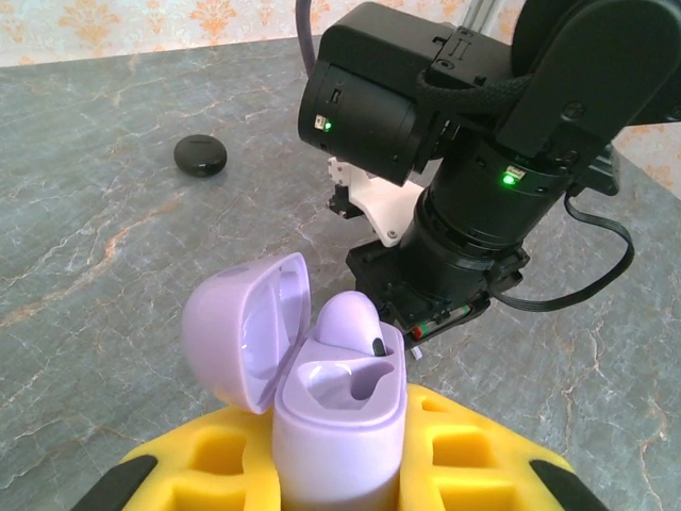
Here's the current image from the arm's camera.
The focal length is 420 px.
As a diptych made by cutting this image in two, which panel omits the disc near (200, 157), left or right?
Answer: right
Numbering the items starting from the image's left edge, which gets number 1, the disc near (200, 157) or the earbud near (350, 320)?
Answer: the disc
In a coordinate system for this image where y increases upward, would the earbud near (350, 320) get a higher y value than the disc near (200, 157)?
Answer: no
Calling sorted(objects, key=lambda o: o.y) on pixel coordinates with y pointing down, which is last, the disc near (200, 157) or the earbud near (350, 320)?
Answer: the earbud
